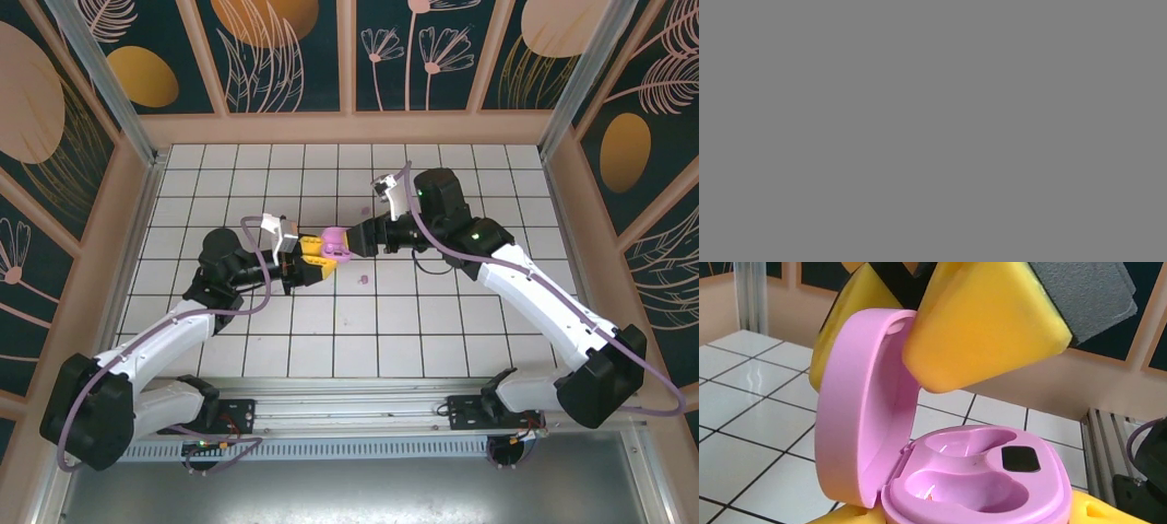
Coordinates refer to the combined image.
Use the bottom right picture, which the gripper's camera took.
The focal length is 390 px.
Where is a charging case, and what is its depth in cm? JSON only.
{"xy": [977, 515], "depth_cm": 6.7}
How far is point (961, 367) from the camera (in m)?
0.096
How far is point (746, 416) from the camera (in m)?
0.544
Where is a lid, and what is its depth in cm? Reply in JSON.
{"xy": [861, 408], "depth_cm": 6.4}
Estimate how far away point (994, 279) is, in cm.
8.8
